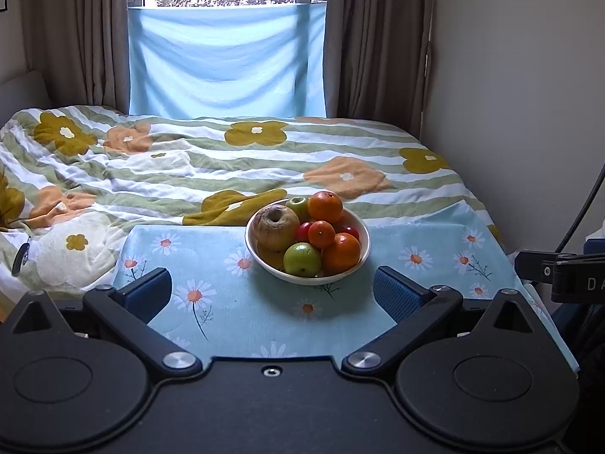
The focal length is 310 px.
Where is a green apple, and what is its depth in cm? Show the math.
Position in the image: (301, 257)
Edge pixels: (283, 260), (320, 260)
Size in pixels = 320 - 283 = 37 px
True size ≈ 5.2 cm
Distance = focal length · true size / size in pixels = 310 · 5.2 / 37 = 43.6 cm
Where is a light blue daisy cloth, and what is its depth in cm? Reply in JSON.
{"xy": [226, 307], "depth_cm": 41.5}
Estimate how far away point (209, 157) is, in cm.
116.5
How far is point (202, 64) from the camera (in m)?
1.60
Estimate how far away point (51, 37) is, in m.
1.22
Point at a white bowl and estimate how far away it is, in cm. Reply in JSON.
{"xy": [350, 219], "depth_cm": 53.5}
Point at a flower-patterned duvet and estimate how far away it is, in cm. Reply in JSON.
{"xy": [70, 179], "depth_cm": 100.9}
